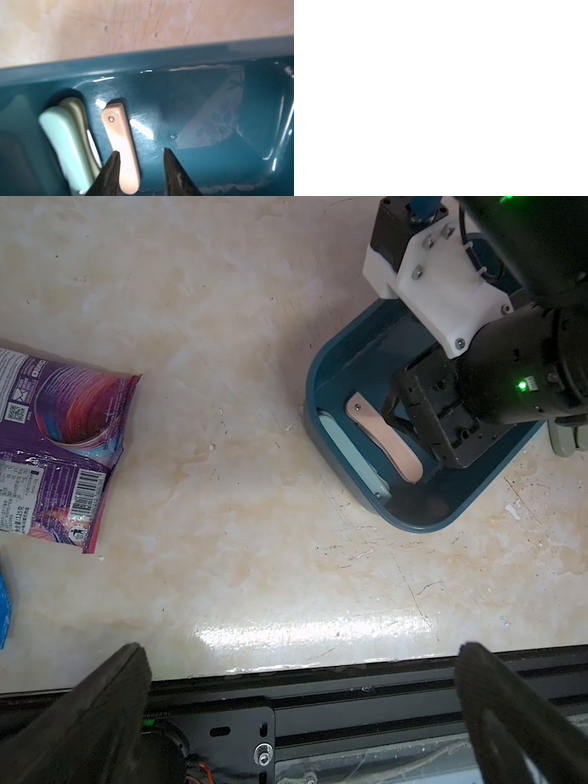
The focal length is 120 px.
1. For this image, determine the depth of the pink fruit knife near column 122, row 142. Reply in plain English.
4.4 inches, roughly.
2. how much to nudge the hand left or right for the pink fruit knife near column 122, row 142
Reply in plain English.
Looks like 0.8 inches to the left.
